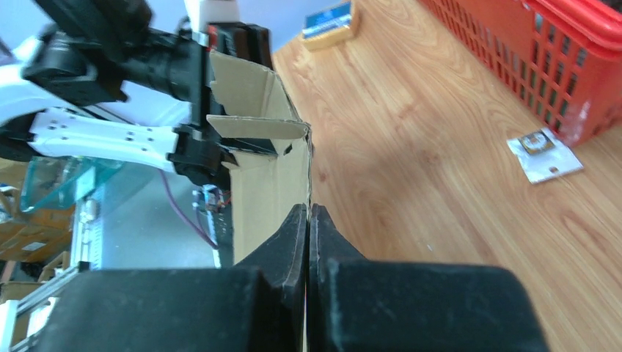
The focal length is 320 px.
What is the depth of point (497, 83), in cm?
43.5
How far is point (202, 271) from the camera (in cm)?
3.4
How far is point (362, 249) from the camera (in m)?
0.447
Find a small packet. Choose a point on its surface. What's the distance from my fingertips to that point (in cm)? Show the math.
Where the fingertips would meet: pixel (295, 212), depth ≈ 14.9 cm
Small packet: pixel (547, 159), depth ≈ 36.7 cm
Forward = object depth - fingertip depth = 36.7 - 14.9 = 21.8 cm
Right of the fingertips ≈ 28.8 cm
Down from the fingertips ≈ -3.5 cm
Distance = sqrt(forward^2 + right^2 + down^2) = sqrt(21.8^2 + 28.8^2 + (-3.5)^2) = 36.3 cm
